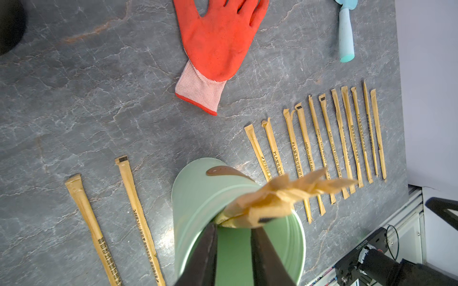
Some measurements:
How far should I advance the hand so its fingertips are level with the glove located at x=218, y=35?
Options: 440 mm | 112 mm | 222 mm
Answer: 222 mm
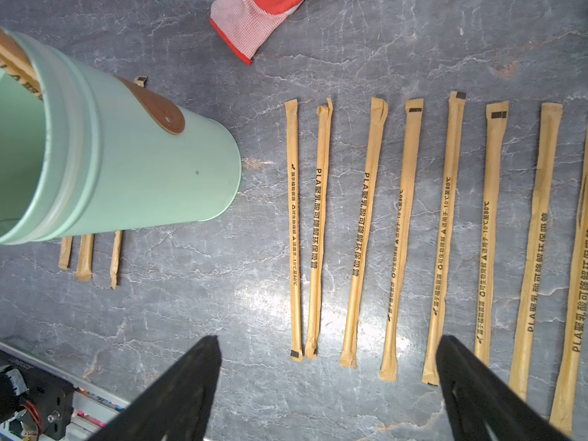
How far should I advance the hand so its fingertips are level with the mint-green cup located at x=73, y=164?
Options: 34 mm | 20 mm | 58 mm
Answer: 58 mm
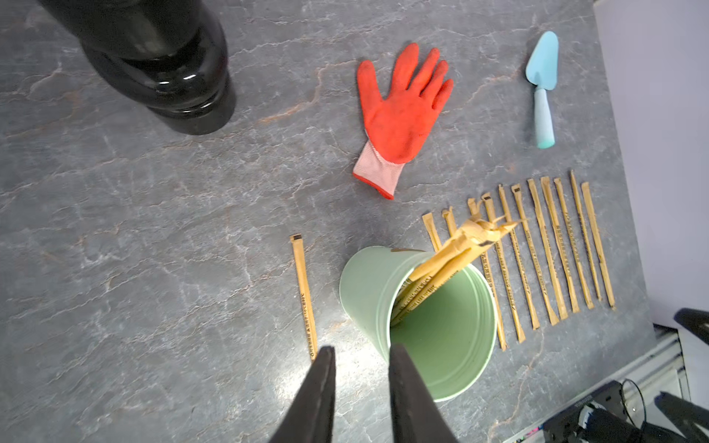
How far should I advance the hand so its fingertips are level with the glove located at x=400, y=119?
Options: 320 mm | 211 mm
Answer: 320 mm
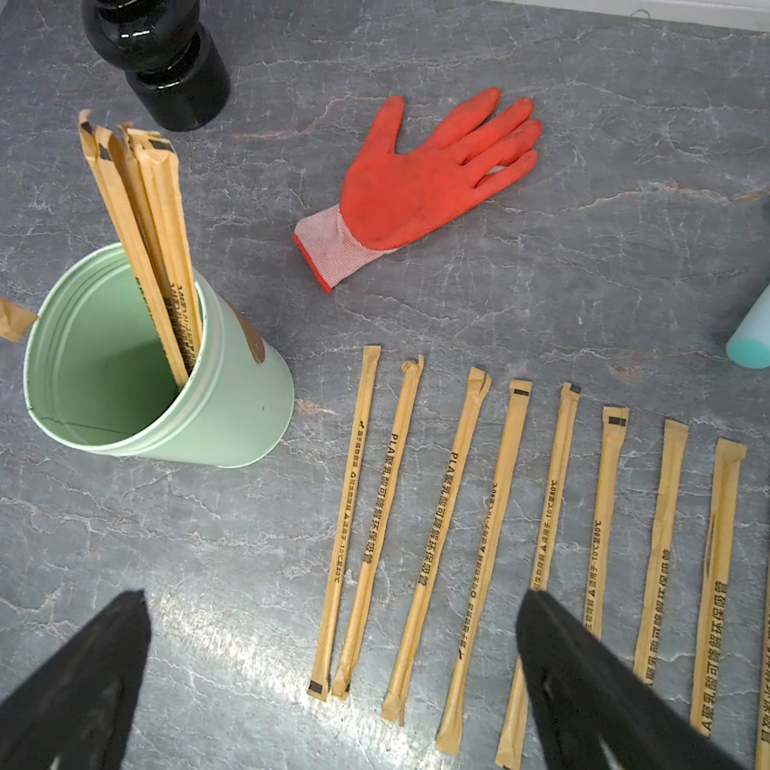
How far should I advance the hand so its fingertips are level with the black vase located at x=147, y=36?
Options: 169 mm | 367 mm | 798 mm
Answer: 367 mm
